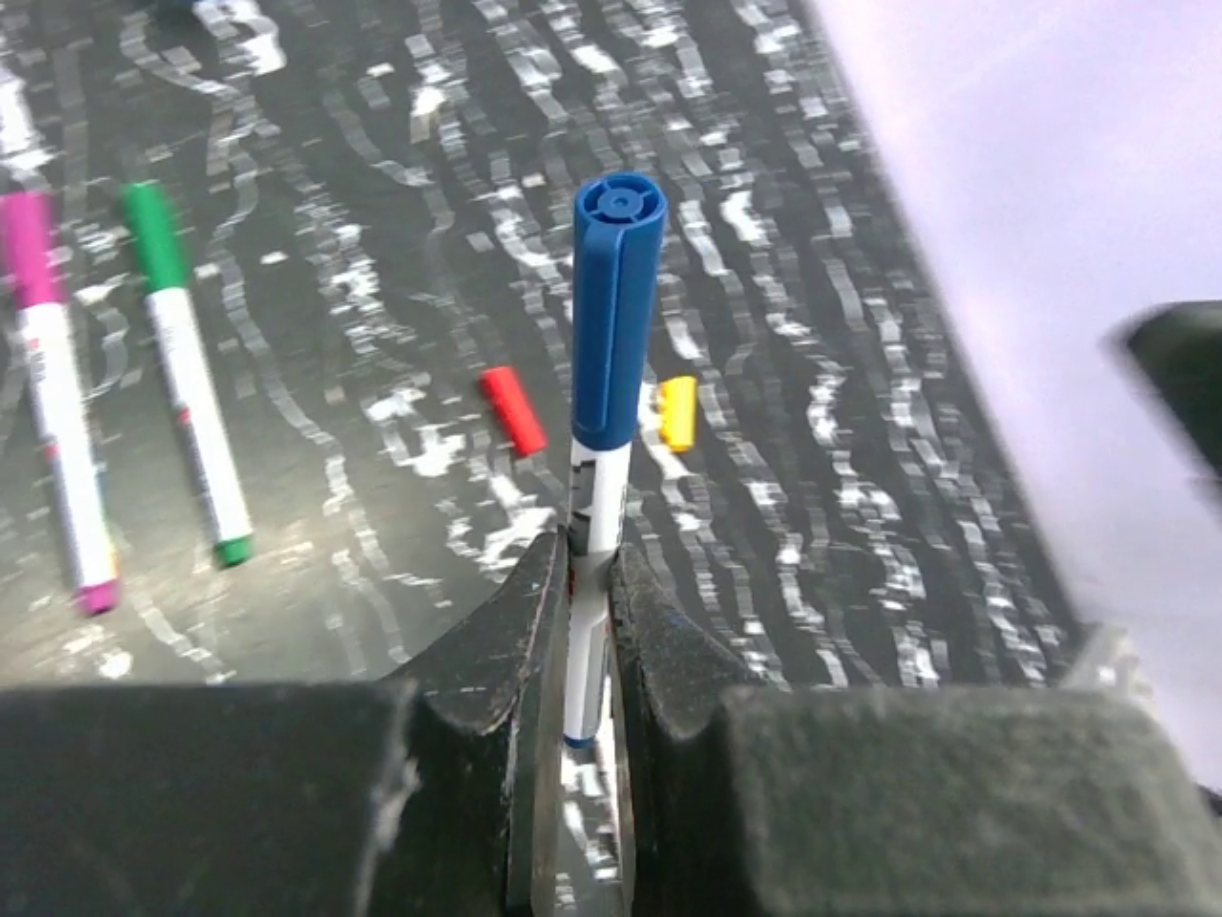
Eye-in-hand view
1. Estimate the physical length of the blue pen cap from the picture. Answer in centimetres. No need to be exact. Leave out the unit.
4
2. As seen in the photo, which lies farther from the camera: the green-capped pen or the blue pen cap?
green-capped pen
3. Teleop here, how wide is the blue pen cap so I can set the jaws? Answer in centimetres. No need to be exact. Leave out the unit.
1
